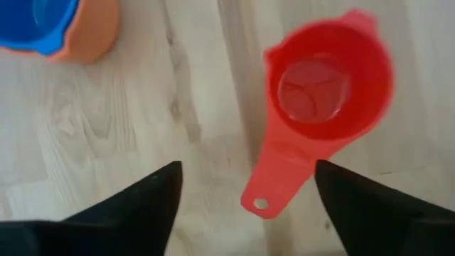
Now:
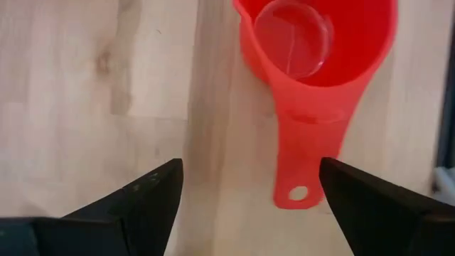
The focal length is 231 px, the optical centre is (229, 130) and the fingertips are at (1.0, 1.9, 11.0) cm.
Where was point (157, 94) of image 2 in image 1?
[217, 119]
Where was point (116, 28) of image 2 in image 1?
[175, 82]
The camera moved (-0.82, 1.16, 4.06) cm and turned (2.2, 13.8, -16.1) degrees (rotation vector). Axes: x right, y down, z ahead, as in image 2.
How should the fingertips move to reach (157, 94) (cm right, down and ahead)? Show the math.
Same point in image 1: (217, 119)
Lens distortion: small
With the camera's turn undone = (217, 119) rotated by (-2.2, -13.8, 16.1) degrees = (163, 117)
Disparity in y = 117 - 94 = 23 px
Pixels from centre = 117 - 130 = -13 px
Depth = (focal length * move down - pixels from centre * move ahead) / disparity = (231 * 1.16 - (-13) * 4.06) / 23 = (267.96 - (-52.78)) / 23 = 320.74 / 23 = 13.9 cm
Right of the camera = (x - centre x) * depth / focal length = (157 - 229) * 13.9 / 231 = -4.3 cm
Down from the camera = (y - centre y) * depth / focal length = (94 - 130) * 13.9 / 231 = -2.2 cm
From the fingertips = (right, down, depth) - fingertips = (-4.3, -2.2, 13.9) - (1.0, 1.9, 11.0) = (-5.3, -4.1, 2.9) cm
Between the fingers? no
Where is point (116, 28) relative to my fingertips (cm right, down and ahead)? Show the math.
Same point in image 1: (175, 82)
Lens distortion: small
With the camera's turn undone = (175, 82) rotated by (-2.2, -13.8, 16.1) degrees = (129, 65)
Disparity in y = 65 - 28 = 37 px
Pixels from centre = 65 - 130 = -65 px
Depth = (focal length * move down - pixels from centre * move ahead) / disparity = (231 * 1.16 - (-65) * 4.06) / 37 = (267.96 - (-263.9)) / 37 = 531.86 / 37 = 14.4 cm
Right of the camera = (x - centre x) * depth / focal length = (116 - 229) * 14.4 / 231 = -7.0 cm
Down from the camera = (y - centre y) * depth / focal length = (28 - 130) * 14.4 / 231 = -6.4 cm
From the fingertips = (right, down, depth) - fingertips = (-7.0, -6.4, 14.4) - (1.0, 1.9, 11.0) = (-8.0, -8.3, 3.4) cm
Between the fingers? no
